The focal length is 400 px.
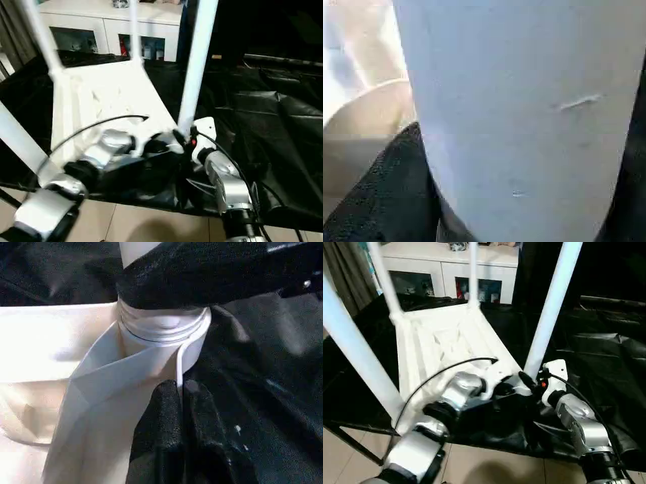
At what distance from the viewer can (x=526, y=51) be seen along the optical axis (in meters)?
0.05

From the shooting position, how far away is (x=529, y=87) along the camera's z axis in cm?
5.7

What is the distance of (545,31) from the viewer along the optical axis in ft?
0.17

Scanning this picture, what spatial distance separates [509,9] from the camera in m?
0.05

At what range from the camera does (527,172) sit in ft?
0.22
